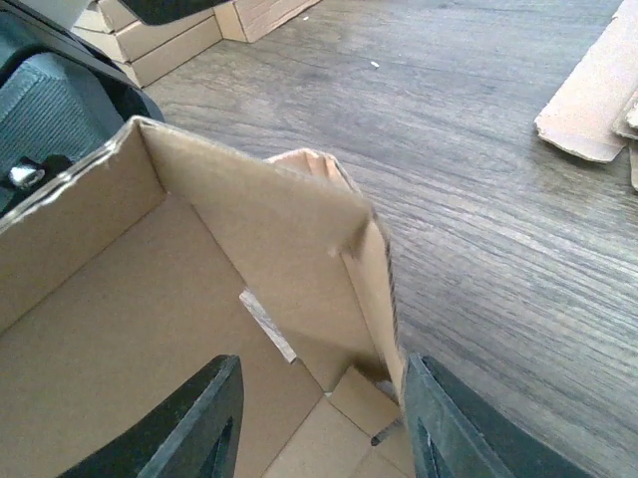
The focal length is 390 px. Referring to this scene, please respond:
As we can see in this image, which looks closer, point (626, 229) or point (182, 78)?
point (626, 229)

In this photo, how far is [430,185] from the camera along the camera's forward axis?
27.5cm

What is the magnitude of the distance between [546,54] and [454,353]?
1.007 ft

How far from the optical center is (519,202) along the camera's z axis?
0.25 metres

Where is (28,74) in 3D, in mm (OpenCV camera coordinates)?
(-59, -34, 79)

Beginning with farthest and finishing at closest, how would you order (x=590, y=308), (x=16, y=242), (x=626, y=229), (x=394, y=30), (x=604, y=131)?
(x=394, y=30)
(x=604, y=131)
(x=626, y=229)
(x=590, y=308)
(x=16, y=242)

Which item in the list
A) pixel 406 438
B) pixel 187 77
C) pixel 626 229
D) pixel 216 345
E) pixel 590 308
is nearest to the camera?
pixel 216 345

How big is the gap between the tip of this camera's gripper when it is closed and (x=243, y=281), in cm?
4.9

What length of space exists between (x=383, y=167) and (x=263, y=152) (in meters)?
0.11

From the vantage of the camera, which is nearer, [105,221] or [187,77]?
[105,221]

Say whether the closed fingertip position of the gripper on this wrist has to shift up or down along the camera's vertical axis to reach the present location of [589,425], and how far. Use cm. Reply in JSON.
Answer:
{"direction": "down", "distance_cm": 4.5}

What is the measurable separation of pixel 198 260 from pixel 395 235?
0.528 ft

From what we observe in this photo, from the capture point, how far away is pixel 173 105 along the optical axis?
436 millimetres

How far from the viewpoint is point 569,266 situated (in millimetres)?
213

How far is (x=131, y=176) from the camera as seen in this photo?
9.4cm

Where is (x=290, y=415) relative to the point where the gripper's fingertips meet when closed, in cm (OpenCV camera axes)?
(-1.4, 4.7, 8.4)

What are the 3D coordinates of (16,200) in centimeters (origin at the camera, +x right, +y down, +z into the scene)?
(-7.3, -0.9, 9.3)

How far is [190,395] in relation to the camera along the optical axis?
0.07 meters

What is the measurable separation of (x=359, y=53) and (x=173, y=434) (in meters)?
0.44

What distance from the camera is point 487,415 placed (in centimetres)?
6.4

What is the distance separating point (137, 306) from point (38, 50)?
64 mm

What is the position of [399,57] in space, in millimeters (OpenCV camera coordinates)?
(85, -189, 402)

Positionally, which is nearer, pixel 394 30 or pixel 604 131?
pixel 604 131

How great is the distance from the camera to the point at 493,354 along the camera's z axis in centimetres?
19.1

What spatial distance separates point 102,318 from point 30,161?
4.2 cm

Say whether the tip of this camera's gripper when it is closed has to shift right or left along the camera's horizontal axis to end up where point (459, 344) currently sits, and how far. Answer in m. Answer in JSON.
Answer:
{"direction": "right", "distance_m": 0.071}

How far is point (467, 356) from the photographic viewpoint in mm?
194
